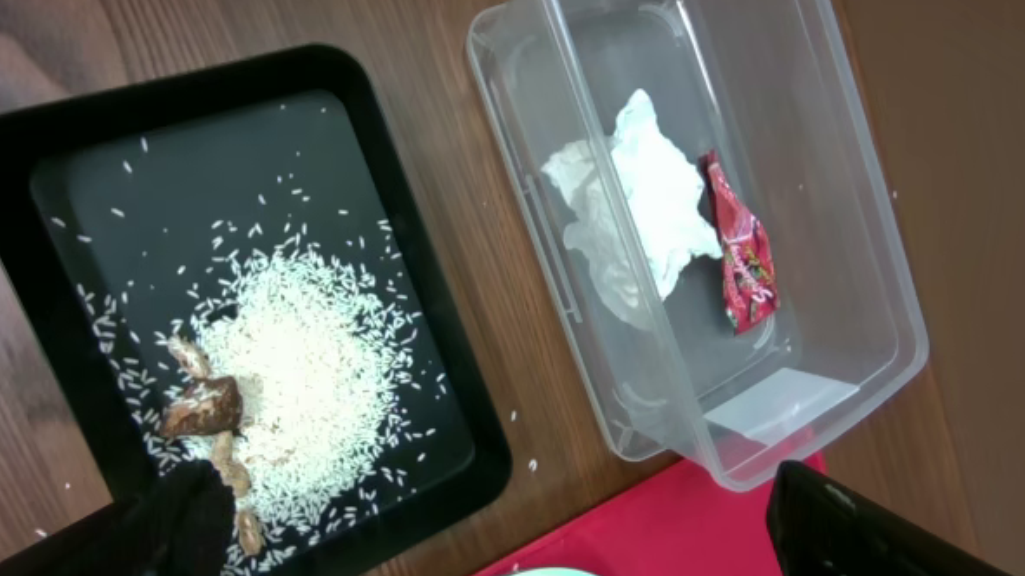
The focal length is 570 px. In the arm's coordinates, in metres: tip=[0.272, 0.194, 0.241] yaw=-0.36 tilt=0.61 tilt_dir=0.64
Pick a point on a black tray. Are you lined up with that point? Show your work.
Black tray: pixel (228, 118)
Where the gripper would land if it went straight down: (347, 364)
Offset right in the image ~ -0.069 m
Offset up in the image ~ 0.138 m
Image right, in the arm's axes = (cos(yaw), sin(yaw)) = (cos(-0.36), sin(-0.36)) = (0.936, -0.352)
Image up, in the arm's axes = (-sin(yaw), cos(yaw)) = (0.352, 0.936)
Move = offset right * image right + offset up * image up = -0.069 * (0.936, -0.352) + 0.138 * (0.352, 0.936) = (-0.016, 0.153) m
New position = tip + move = (0.272, 0.194) + (-0.016, 0.153) = (0.256, 0.347) m
Distance to move = sqrt((-0.016)**2 + 0.153**2) = 0.154 m
Lined up (within 0.02 m)? 0.154 >= 0.02, so no
